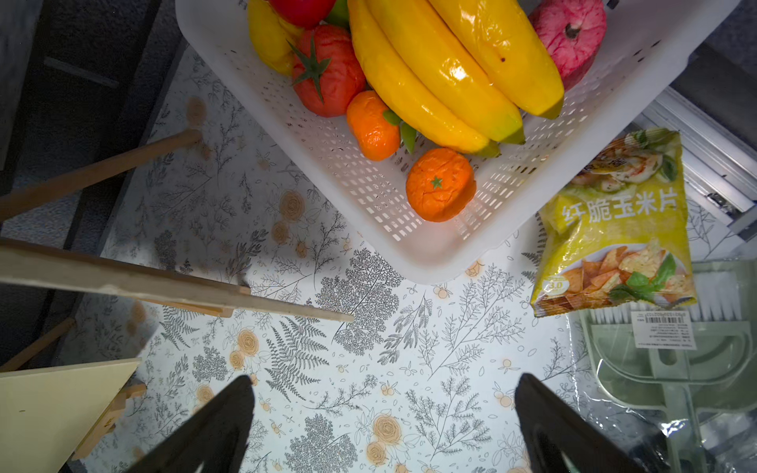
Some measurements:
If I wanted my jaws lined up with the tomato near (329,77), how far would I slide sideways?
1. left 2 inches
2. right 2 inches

1.

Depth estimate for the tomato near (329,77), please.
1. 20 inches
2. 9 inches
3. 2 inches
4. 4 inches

2.

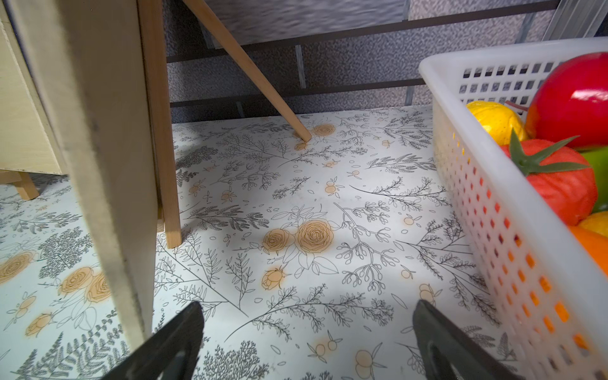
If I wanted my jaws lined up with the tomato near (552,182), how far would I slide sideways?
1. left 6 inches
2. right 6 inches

2.

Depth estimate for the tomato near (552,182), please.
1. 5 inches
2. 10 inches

1.

